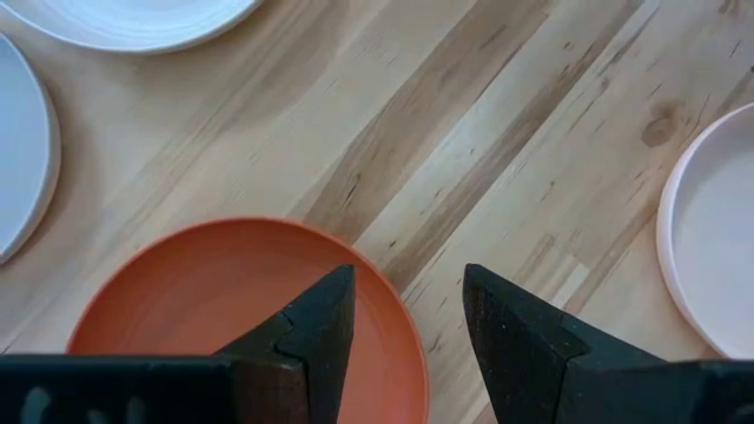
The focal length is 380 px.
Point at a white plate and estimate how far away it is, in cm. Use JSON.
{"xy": [113, 25], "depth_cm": 23.5}
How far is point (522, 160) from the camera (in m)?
0.26
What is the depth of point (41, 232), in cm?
23.0
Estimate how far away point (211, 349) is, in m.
0.23
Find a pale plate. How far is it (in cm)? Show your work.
Pixel: (705, 216)
Endpoints: (705, 131), (705, 338)
Size in pixels = 338 − 131 = 207 px
Physical size ≈ 13.6 cm
Distance from the camera = focal length × physical size / size in pixels = 380 × 13.6 / 207 = 25.0 cm
